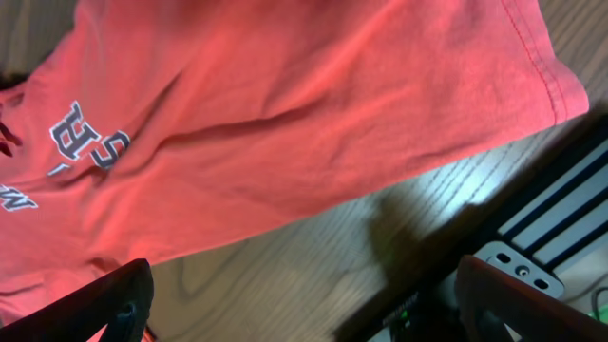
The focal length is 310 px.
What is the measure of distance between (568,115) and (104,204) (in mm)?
392

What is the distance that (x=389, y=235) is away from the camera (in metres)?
0.263

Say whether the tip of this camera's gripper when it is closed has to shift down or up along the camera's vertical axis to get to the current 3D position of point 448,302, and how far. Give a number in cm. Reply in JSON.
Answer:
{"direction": "down", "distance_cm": 7.0}

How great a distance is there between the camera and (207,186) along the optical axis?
27.5 cm

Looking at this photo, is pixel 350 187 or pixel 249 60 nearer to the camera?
pixel 249 60

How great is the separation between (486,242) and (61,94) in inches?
14.55

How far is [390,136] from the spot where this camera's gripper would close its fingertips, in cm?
16.2

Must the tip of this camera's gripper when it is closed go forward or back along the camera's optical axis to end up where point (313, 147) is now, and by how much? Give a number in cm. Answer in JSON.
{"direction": "forward", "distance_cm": 14.9}

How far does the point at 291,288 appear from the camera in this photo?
11.99 inches

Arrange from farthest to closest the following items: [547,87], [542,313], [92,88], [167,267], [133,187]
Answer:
1. [167,267]
2. [133,187]
3. [92,88]
4. [547,87]
5. [542,313]

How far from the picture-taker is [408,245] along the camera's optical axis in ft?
0.864

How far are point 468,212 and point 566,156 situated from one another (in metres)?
0.073

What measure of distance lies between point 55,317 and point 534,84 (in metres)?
0.260

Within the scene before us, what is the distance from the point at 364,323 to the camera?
0.305 meters

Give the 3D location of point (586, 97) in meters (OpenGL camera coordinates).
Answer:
(0.184, 0.047, -0.197)

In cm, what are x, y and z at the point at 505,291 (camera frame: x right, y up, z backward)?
(4.9, -2.9, -7.3)

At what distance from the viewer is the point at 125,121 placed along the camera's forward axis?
26.5cm

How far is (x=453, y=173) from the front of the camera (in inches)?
9.20

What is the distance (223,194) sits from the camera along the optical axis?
275mm

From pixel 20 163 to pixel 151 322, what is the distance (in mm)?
222

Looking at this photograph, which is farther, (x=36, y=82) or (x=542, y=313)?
(x=36, y=82)

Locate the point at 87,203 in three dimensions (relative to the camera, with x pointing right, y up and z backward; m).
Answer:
(-0.214, -0.034, -0.307)

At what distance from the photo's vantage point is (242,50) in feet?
0.739

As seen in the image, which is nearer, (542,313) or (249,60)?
(542,313)

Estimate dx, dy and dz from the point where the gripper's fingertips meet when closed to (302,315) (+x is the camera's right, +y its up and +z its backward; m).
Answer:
(0.002, -0.115, -0.221)

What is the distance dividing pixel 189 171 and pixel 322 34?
16.0cm

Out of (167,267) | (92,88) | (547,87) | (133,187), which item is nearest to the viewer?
(547,87)
